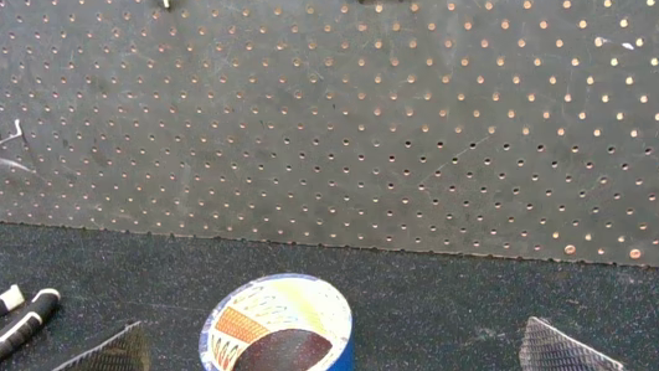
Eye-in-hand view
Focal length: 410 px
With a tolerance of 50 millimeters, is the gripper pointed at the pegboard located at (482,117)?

no

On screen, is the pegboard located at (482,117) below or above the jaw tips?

above

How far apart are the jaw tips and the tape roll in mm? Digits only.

210

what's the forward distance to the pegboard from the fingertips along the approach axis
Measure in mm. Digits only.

238

